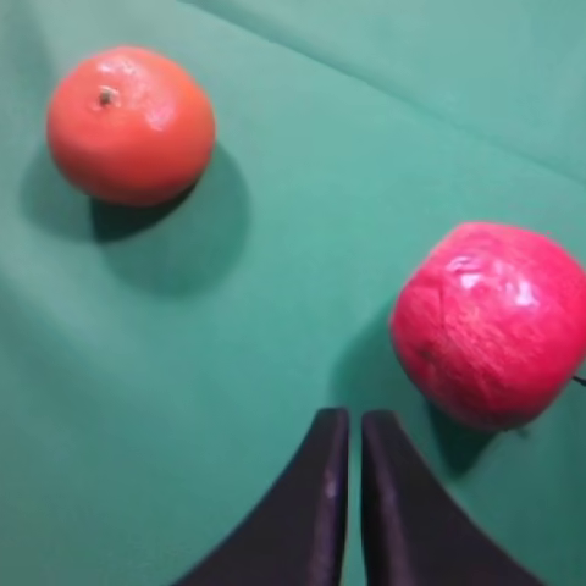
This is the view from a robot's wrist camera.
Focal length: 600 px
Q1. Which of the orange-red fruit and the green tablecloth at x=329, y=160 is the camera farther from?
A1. the green tablecloth

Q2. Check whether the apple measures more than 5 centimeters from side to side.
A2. yes

